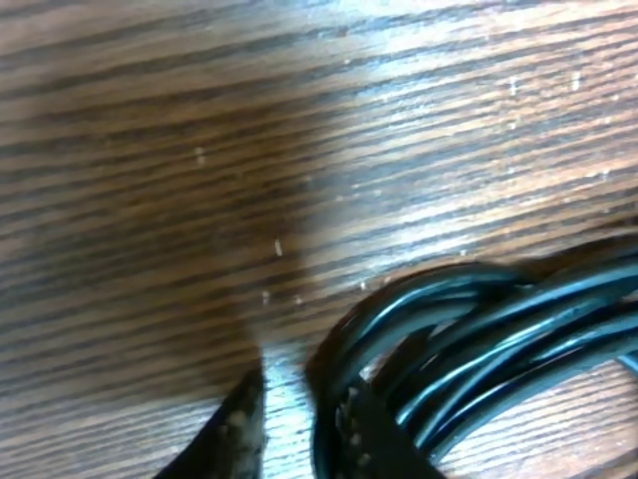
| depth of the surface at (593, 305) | 9.6 centimeters |
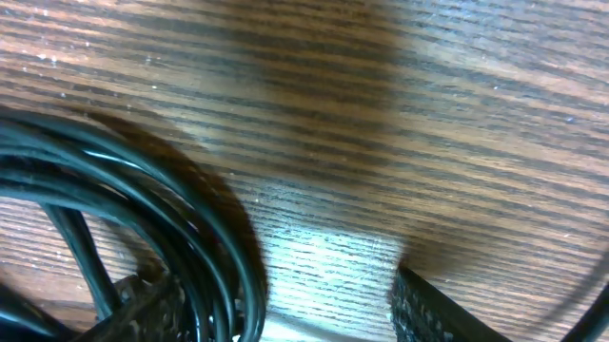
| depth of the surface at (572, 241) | 8.5 centimeters |
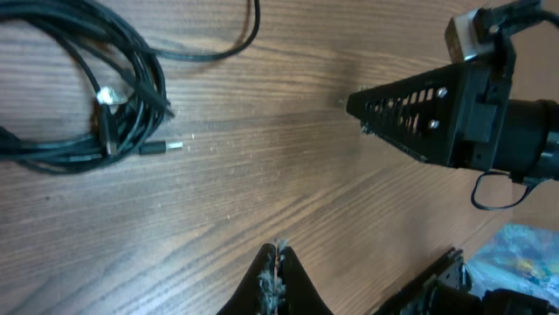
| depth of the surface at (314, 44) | 32.0 centimeters |
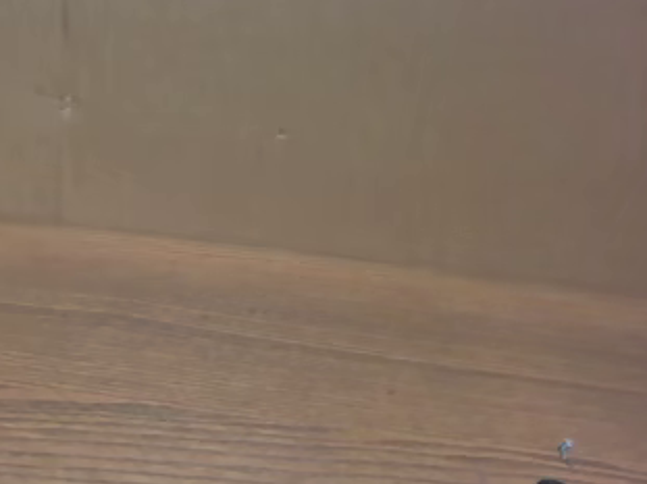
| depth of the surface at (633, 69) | 61.6 centimeters |
